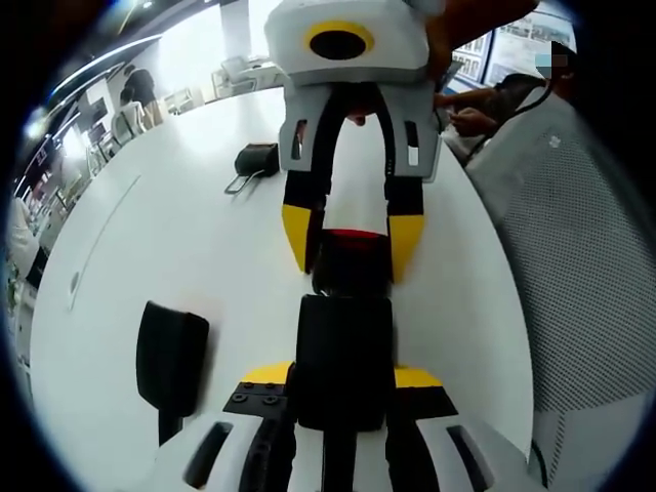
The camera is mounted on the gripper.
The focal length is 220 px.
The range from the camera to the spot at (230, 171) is 0.22 m.
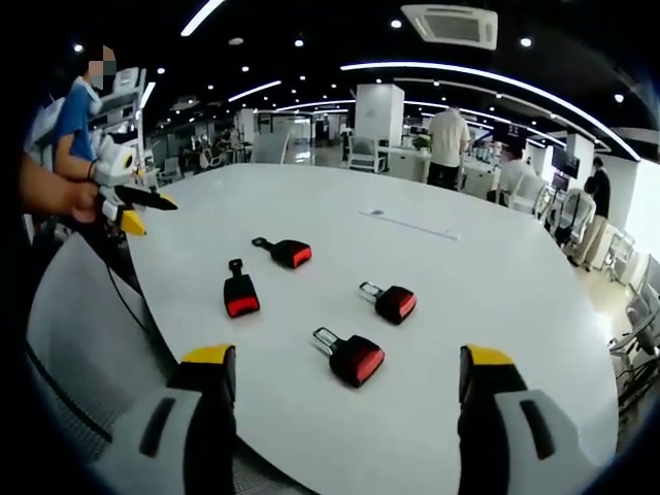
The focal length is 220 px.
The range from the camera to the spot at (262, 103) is 5.50 m.
